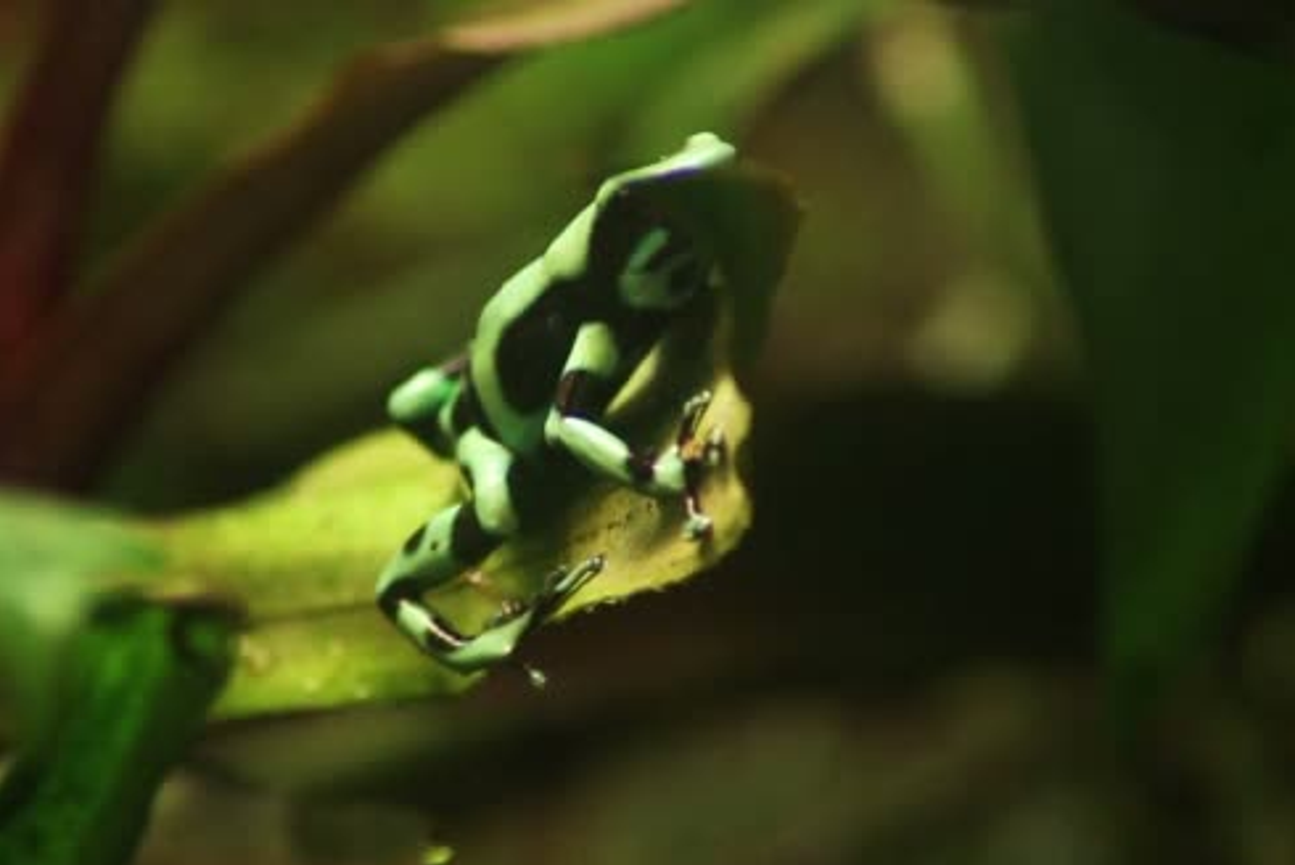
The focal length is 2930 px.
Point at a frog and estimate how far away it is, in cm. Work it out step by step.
Position in the image: (556, 403)
Edges: (424, 652), (704, 133)
Apparent size = √((704 − 424)² + (652 − 133)²) = 590 px
Real size ≈ 3.5 cm
Depth = focal length × real size ÷ apparent size = 2930 × 3.5 ÷ 590 = 17.4 cm
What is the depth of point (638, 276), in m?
0.17
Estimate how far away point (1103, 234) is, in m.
0.22
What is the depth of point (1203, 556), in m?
0.22
